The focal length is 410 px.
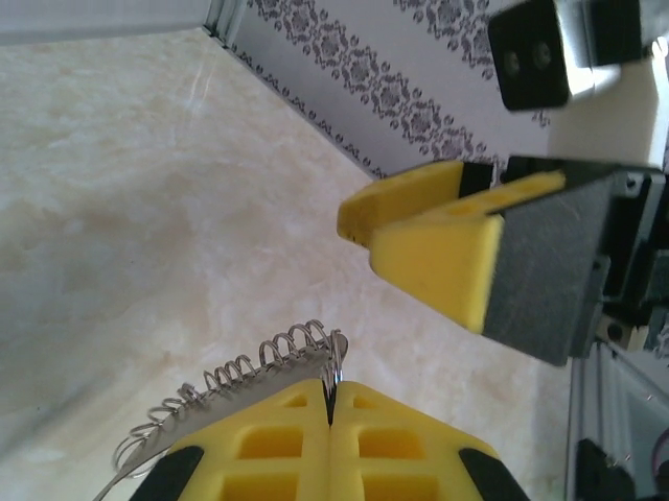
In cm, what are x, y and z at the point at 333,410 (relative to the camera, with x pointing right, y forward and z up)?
(0.1, 7.7, -2.9)

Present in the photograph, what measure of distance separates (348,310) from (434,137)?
12.86 inches

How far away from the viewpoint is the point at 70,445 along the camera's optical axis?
23.9 cm

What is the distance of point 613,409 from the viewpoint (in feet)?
1.716

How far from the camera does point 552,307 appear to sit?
0.120 meters

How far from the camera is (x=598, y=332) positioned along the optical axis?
0.469 feet

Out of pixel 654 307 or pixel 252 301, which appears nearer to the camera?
pixel 654 307

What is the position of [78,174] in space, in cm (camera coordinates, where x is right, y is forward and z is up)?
(-21.5, 35.2, 6.8)

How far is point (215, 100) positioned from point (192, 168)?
0.456 ft

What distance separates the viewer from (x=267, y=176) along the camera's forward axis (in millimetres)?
473

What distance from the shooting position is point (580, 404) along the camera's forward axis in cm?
49.8

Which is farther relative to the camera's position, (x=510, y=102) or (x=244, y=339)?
(x=244, y=339)

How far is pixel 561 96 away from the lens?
151mm

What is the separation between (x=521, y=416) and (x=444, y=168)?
364 mm

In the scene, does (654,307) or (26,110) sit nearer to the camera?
(654,307)

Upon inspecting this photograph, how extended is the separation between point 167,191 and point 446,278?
0.334m

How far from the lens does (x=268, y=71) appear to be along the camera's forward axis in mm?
683

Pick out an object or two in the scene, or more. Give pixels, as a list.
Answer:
- silvery chain [235, 374]
- keyring [267, 363]
